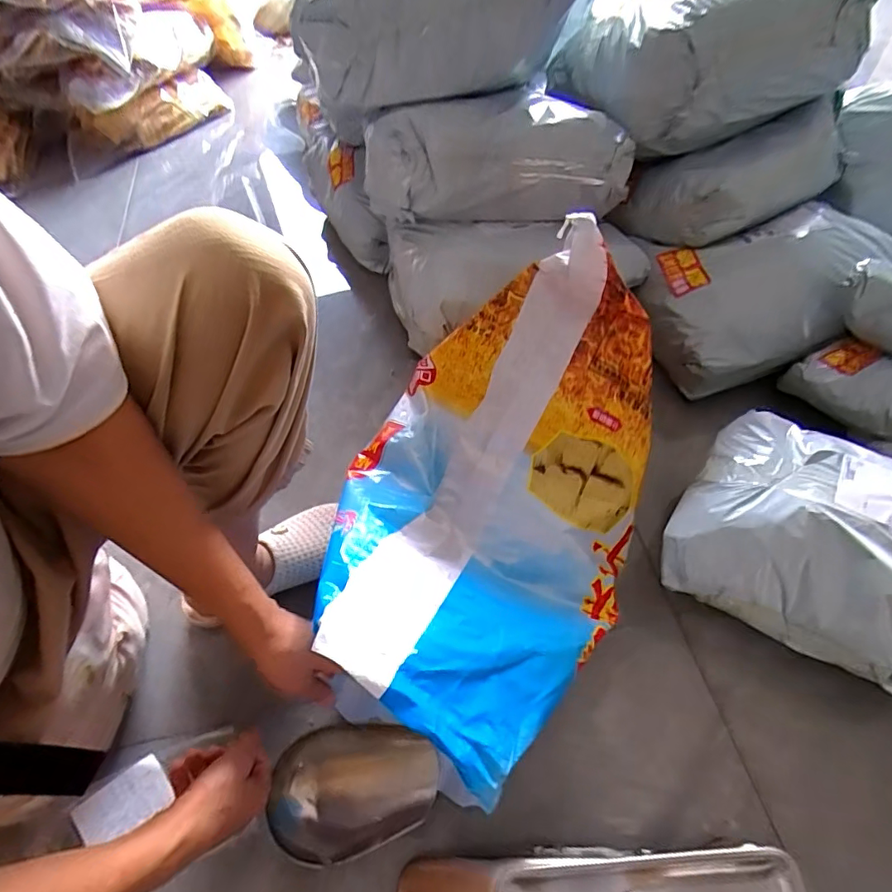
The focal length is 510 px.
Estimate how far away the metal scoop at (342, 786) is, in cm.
51.8
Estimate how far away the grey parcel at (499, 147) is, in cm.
77.3
